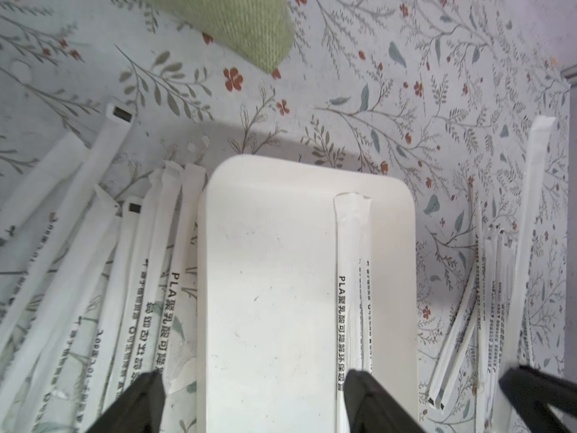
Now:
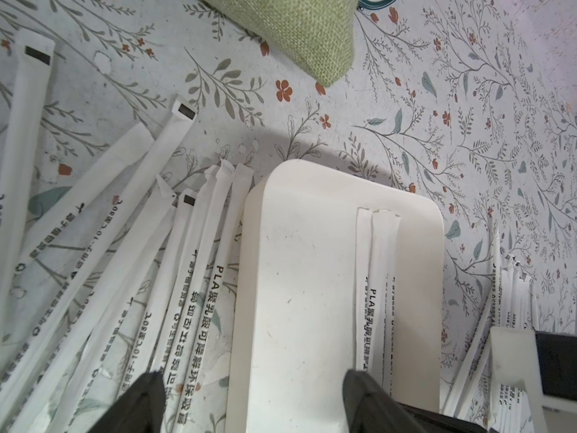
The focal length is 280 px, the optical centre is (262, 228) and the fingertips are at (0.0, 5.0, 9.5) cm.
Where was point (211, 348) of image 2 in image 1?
[174, 356]
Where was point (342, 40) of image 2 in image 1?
[274, 22]
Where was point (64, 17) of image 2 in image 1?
out of view
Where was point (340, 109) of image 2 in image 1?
[299, 92]
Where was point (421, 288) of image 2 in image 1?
[397, 269]
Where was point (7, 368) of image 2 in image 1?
out of view
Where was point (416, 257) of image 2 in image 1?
[390, 239]
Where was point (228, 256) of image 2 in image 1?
[185, 261]
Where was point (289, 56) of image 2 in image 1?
[225, 43]
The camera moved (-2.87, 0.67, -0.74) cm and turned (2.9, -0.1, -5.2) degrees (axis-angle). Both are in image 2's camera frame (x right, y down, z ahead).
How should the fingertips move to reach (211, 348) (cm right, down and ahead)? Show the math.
Match in image 1: (174, 356)
Lens distortion: small
Without the rotation = (174, 356) rotated by (-2.9, 0.1, 5.2) degrees = (160, 365)
Shift in x = 160 − 211 = -51 px
Pixels from centre = 160 − 262 = -102 px
Depth = (focal length × move right − pixels from centre × move ahead) ÷ shift = (280 × (-2.87) − (-102) × (-0.74)) ÷ (-51) = (-803.6 − 75.48) ÷ (-51) = -879.08 ÷ (-51) = 17.2 cm
Right of the camera ≈ -3.1 cm
Down from the camera ≈ 6.9 cm
From the fingertips = (right, down, depth) − fingertips = (-3.1, 6.9, 17.2) − (0.0, 5.0, 9.5) = (-3.1, 1.9, 7.7) cm
Between the fingers? no
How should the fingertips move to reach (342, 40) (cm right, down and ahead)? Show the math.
Match in image 1: (274, 22)
Lens distortion: small
Without the rotation = (274, 22) rotated by (-2.9, 0.1, 5.2) degrees = (291, 45)
Shift in x = 291 − 342 = -51 px
Pixels from centre = 291 − 262 = 29 px
Depth = (focal length × move right − pixels from centre × move ahead) ÷ shift = (280 × (-2.87) − 29 × (-0.74)) ÷ (-51) = (-803.6 − (-21.46)) ÷ (-51) = -782.14 ÷ (-51) = 15.3 cm
Right of the camera ≈ 4.4 cm
Down from the camera ≈ -9.7 cm
From the fingertips = (right, down, depth) − fingertips = (4.4, -9.7, 15.3) − (0.0, 5.0, 9.5) = (4.4, -14.7, 5.8) cm
Between the fingers? no
